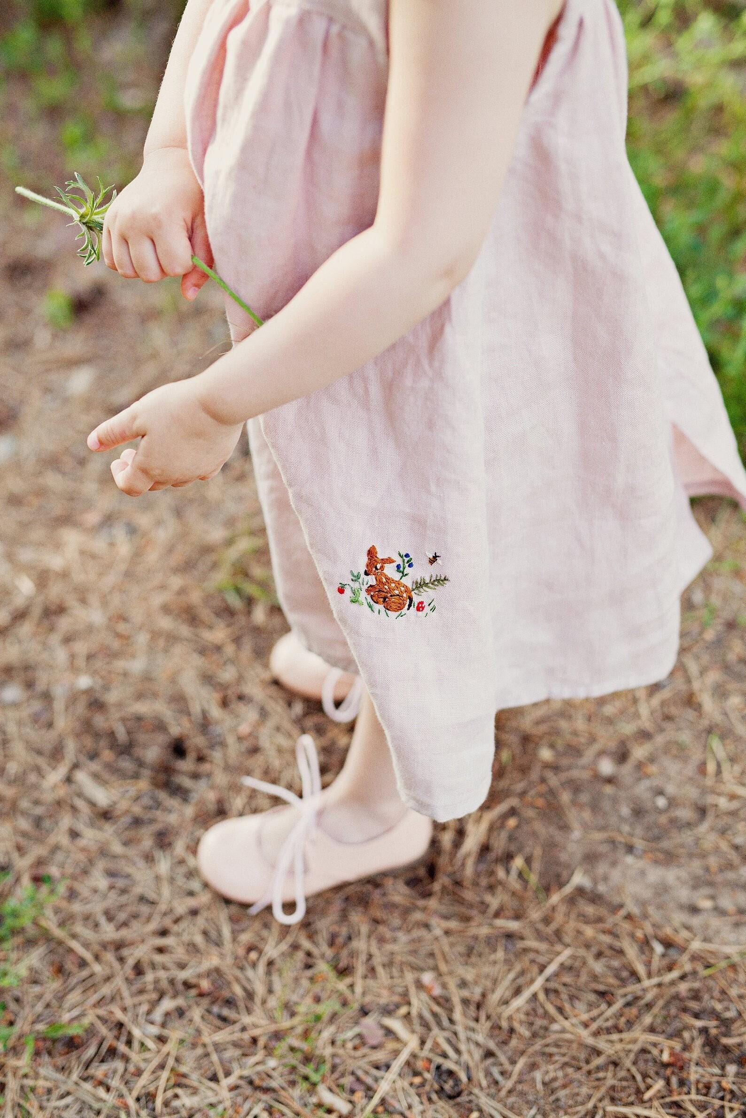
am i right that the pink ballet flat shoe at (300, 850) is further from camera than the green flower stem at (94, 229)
Yes.
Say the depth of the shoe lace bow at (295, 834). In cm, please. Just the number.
87.9
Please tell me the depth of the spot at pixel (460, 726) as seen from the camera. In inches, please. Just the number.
27.3
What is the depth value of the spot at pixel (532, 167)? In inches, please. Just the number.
24.5
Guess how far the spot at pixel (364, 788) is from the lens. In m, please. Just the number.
0.859
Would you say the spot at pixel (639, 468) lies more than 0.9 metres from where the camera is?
No.
